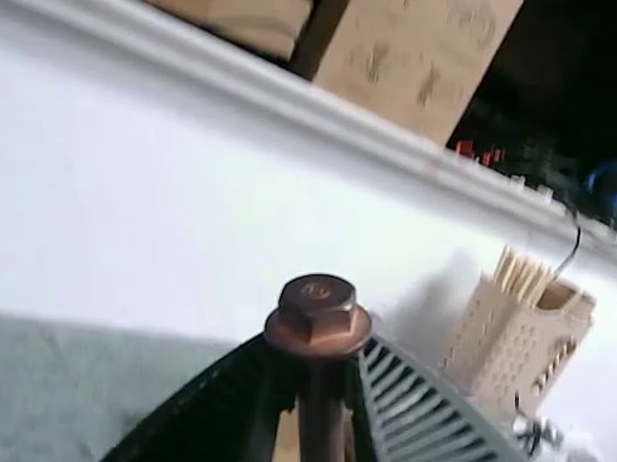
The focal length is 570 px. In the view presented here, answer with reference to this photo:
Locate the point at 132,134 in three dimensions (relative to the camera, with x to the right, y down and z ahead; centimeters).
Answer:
(-13.8, -7.6, 45.9)

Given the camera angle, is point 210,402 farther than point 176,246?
No

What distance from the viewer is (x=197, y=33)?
45.8 centimetres

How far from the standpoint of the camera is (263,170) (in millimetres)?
524

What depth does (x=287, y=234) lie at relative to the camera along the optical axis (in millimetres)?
561

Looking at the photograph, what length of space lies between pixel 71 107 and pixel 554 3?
0.88 m

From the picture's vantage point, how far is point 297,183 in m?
0.54

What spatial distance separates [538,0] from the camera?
38.10 inches

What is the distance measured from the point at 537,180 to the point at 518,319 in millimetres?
270

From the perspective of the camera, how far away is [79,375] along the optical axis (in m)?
0.43

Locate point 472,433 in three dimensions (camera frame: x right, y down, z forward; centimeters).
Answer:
(2.5, 3.0, 8.4)

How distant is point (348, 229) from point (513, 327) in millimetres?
222

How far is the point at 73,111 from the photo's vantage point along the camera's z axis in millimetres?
434

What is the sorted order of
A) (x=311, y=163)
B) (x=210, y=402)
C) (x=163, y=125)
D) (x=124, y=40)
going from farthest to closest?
1. (x=311, y=163)
2. (x=163, y=125)
3. (x=124, y=40)
4. (x=210, y=402)

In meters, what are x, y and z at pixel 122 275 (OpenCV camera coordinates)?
(-0.159, 0.038, 0.498)

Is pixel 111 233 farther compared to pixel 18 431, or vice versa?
pixel 111 233

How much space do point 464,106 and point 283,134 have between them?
23.8 centimetres

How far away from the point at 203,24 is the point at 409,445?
0.46 metres

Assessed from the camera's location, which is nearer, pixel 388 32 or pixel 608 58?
pixel 388 32

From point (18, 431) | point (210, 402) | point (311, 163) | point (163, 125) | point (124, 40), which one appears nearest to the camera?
point (210, 402)

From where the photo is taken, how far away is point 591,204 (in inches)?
33.41

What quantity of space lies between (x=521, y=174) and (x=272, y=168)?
1.416 feet

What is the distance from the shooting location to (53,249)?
18.26 inches
